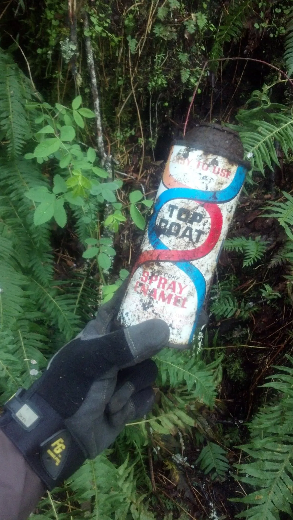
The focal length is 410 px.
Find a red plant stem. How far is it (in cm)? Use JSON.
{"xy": [193, 97], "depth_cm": 42.4}
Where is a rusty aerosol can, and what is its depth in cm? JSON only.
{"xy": [186, 232], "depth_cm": 37.9}
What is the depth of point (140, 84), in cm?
42.5
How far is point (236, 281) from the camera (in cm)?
50.3
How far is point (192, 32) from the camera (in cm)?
40.7
